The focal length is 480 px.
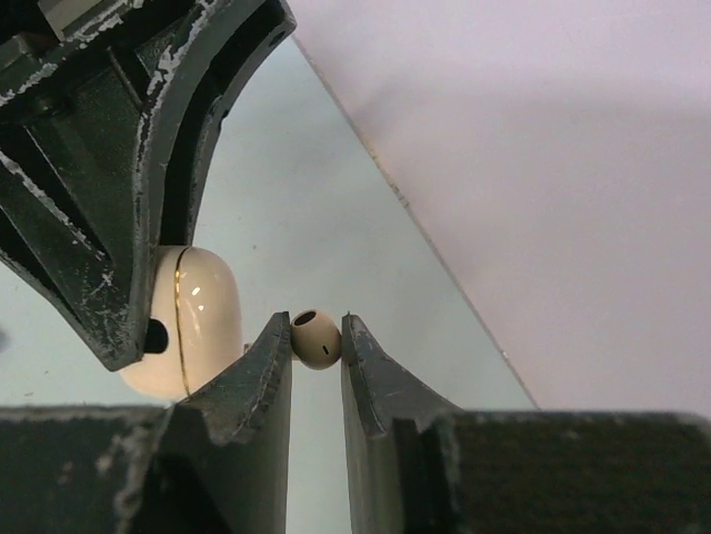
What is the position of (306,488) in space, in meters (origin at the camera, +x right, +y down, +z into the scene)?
(-0.046, 0.201, 0.429)

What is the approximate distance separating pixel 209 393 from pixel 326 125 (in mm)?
569

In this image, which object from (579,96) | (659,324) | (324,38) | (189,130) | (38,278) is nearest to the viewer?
(38,278)

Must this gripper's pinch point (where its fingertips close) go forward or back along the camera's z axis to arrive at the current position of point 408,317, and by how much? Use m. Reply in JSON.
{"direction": "forward", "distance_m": 0.445}

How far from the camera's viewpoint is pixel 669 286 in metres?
0.559

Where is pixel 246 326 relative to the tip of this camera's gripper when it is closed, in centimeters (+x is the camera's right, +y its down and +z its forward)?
(-9.1, 3.8, 29.4)

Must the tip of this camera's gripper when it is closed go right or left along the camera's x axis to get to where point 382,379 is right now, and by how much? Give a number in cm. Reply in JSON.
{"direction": "right", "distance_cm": 1.7}

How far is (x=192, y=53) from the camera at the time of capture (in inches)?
4.23

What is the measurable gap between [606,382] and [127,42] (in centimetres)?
69.9

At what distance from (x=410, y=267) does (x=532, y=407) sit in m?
0.284

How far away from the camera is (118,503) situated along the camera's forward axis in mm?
29

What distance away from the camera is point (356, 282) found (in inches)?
21.91

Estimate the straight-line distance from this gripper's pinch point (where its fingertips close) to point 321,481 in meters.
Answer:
0.344

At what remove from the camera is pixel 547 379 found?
701 millimetres

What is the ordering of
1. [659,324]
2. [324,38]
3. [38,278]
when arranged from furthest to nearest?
1. [324,38]
2. [659,324]
3. [38,278]

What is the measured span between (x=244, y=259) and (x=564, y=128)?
1.223ft

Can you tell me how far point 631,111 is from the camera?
1.639 ft

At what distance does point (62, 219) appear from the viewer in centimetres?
12.7

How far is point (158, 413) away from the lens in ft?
0.111

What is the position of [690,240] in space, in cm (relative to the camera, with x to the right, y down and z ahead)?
(35.1, -2.7, 52.7)

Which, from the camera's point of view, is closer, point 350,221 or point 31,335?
point 31,335

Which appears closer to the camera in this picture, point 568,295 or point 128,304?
point 128,304

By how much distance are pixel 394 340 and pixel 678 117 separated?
0.362m

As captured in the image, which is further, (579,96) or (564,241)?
(564,241)

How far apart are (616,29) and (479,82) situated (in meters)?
0.138

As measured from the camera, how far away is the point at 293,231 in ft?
1.706

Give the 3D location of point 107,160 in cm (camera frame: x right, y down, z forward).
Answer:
(-6.6, -2.8, 12.1)
